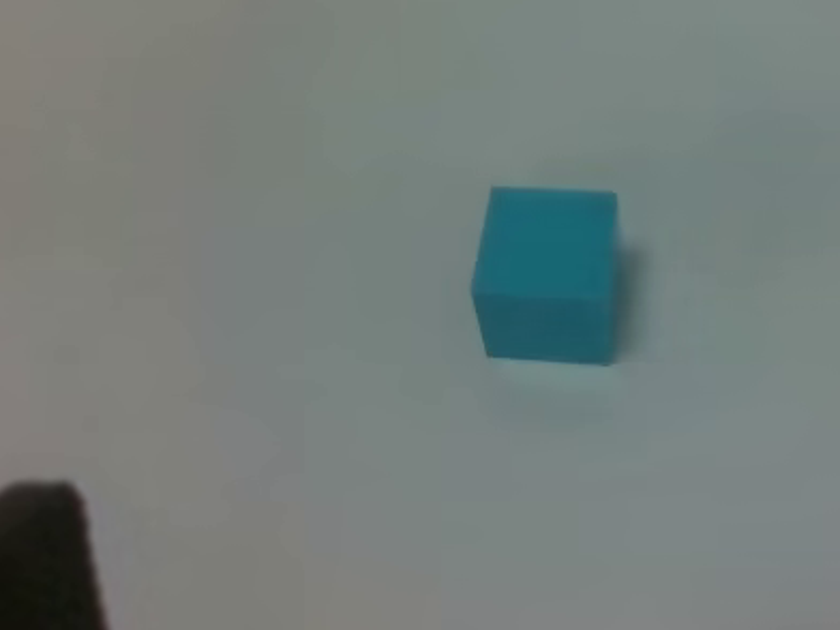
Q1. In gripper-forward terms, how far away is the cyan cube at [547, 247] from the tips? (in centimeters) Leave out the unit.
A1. 25.5

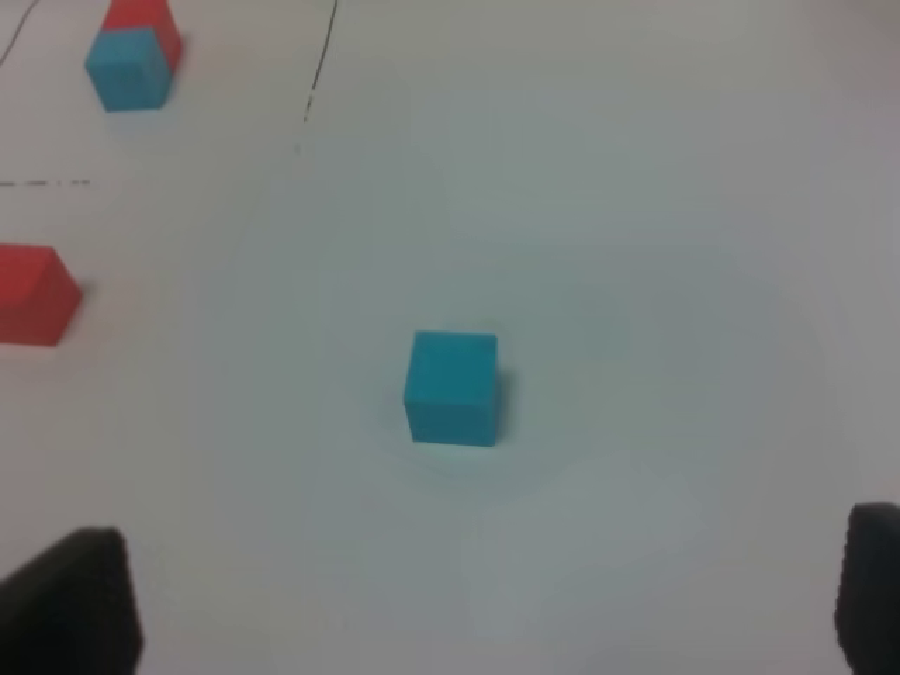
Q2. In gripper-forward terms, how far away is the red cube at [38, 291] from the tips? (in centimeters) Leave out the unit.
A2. 33.1

